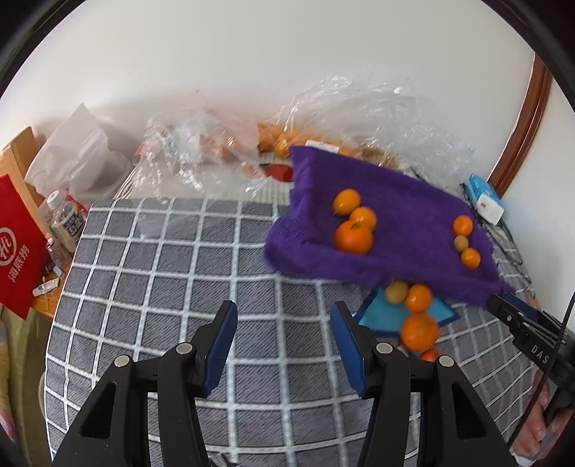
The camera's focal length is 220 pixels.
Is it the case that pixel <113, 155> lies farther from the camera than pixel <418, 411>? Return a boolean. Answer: True
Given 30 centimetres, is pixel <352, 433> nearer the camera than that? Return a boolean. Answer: True
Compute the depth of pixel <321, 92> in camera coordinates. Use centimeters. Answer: 31.0 centimetres
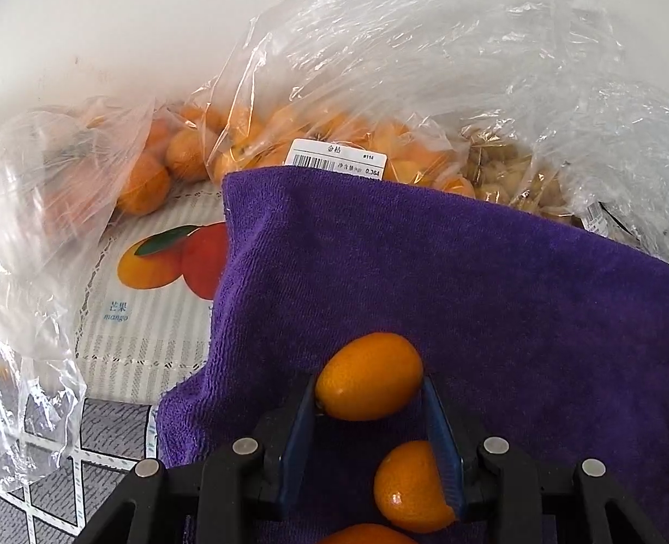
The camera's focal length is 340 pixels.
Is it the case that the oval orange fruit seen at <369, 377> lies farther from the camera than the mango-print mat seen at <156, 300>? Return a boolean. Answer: False
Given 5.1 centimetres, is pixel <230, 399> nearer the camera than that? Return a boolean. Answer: False
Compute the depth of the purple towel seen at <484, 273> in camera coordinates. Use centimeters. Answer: 16.2 centimetres
